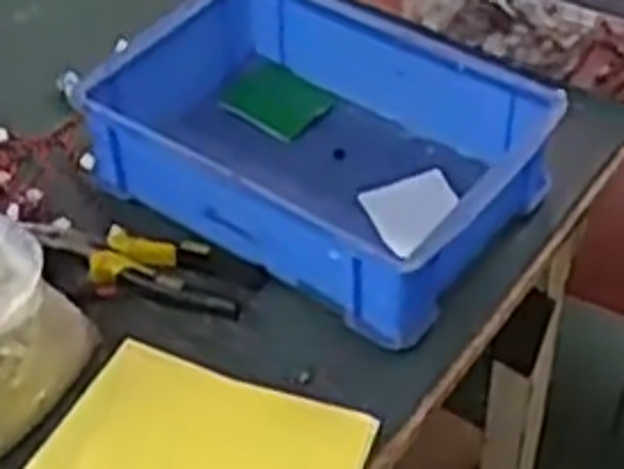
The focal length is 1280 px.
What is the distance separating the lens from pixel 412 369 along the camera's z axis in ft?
2.757

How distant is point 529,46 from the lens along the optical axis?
5.292 ft

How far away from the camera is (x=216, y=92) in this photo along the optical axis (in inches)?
39.53

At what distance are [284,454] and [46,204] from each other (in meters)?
0.297

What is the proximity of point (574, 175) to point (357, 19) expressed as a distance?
19.9 centimetres

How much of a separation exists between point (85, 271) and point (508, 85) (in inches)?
12.64

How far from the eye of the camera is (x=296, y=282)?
864 mm

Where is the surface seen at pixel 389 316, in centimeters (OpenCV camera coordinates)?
(4.9, 5.2, 81.5)

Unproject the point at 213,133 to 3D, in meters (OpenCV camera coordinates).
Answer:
(-0.076, -0.078, 0.984)

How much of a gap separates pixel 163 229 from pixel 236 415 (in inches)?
7.89

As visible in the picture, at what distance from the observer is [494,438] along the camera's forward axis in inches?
50.61

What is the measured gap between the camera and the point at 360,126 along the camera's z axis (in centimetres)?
97.7

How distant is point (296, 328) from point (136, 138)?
166mm

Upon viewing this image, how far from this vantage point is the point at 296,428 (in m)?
0.746

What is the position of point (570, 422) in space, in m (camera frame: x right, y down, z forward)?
(0.302, 0.218, 1.508)

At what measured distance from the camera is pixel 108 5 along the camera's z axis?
1.130 meters

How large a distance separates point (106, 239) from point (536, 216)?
0.305m

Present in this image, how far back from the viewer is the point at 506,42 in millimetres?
1615
